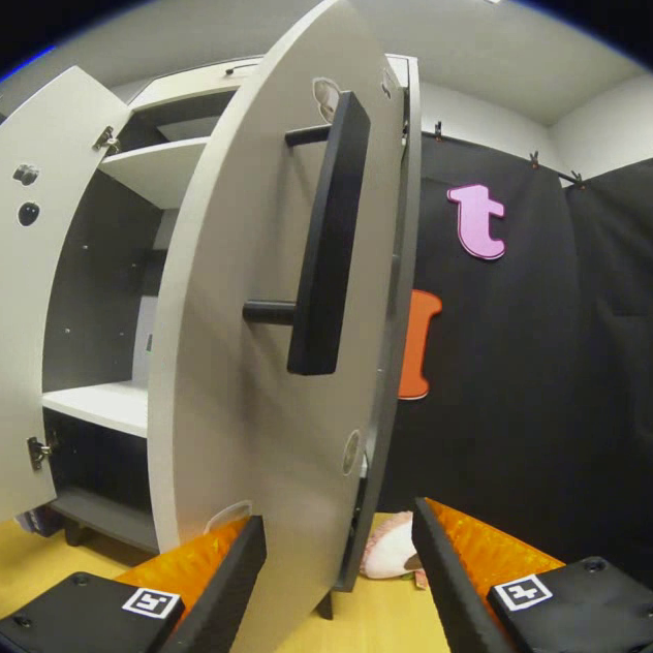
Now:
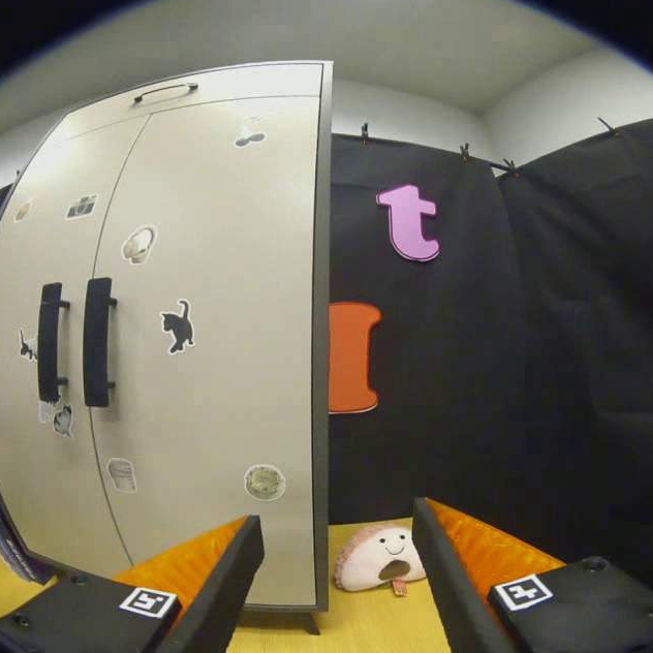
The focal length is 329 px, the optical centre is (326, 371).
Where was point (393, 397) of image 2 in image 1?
[442, 388]
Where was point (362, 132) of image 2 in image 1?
[435, 130]
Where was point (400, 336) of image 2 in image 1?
[456, 329]
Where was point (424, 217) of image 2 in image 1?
[492, 217]
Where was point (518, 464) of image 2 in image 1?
[552, 479]
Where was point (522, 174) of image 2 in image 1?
[588, 187]
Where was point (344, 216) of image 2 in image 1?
[415, 205]
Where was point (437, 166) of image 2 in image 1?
[507, 170]
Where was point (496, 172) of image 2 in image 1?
[563, 182]
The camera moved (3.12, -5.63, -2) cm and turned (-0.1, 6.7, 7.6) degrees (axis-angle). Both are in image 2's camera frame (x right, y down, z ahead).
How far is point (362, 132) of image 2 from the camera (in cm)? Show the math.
Match in image 1: (435, 130)
Lens distortion: too large to triangulate
Depth: about 85.6 cm
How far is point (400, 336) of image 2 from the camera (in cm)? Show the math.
Match in image 1: (456, 329)
Lens distortion: too large to triangulate
Depth: about 88.1 cm
